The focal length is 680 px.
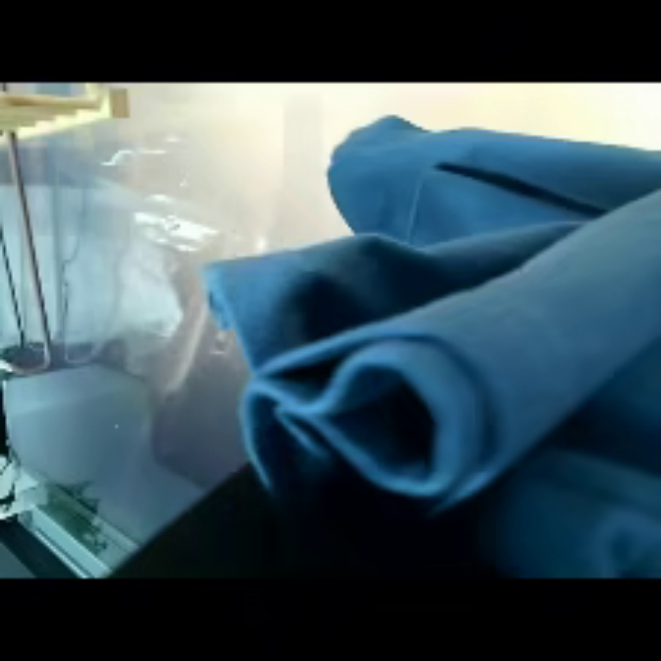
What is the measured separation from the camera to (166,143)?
0.42 m

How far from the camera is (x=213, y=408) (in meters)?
0.44

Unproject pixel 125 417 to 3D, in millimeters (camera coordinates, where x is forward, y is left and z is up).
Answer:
(533, 127, -40)

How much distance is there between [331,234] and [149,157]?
0.555 ft

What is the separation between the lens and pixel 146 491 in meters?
0.53

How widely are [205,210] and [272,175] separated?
65 mm

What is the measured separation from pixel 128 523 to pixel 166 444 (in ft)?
0.38

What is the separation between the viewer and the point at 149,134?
430 mm

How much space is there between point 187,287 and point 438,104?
20.9 cm

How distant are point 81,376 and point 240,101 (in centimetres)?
30.4

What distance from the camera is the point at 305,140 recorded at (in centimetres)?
33.0

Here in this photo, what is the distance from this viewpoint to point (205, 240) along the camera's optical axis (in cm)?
40.7

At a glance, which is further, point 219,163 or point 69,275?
point 69,275

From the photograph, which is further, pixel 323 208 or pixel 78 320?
pixel 78 320

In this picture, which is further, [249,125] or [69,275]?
[69,275]

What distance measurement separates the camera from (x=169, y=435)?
0.49 metres

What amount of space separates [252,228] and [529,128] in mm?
165

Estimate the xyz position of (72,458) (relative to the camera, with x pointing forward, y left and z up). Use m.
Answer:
(0.626, 0.199, -0.085)

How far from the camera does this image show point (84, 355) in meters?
0.57

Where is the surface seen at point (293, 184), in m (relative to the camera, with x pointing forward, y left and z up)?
(0.341, -0.003, 0.092)

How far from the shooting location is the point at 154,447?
50.8 centimetres
